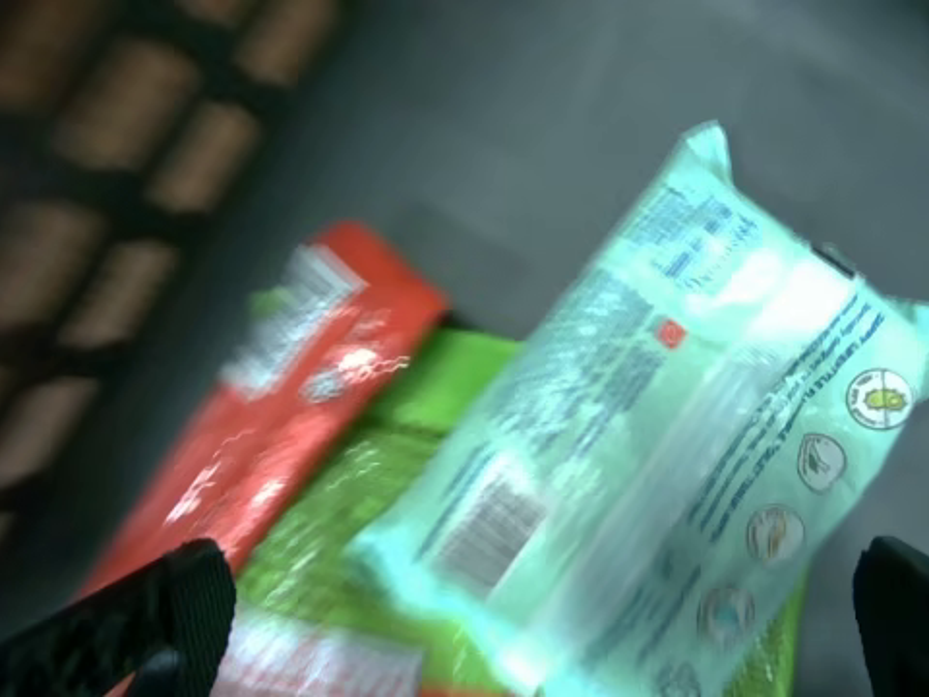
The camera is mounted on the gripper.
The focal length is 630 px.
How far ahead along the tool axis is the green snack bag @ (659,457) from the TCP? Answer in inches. 1.5 inches.
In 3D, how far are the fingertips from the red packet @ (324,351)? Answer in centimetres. 7.2 centimetres.
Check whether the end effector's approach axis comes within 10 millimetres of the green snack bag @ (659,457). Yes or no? No.
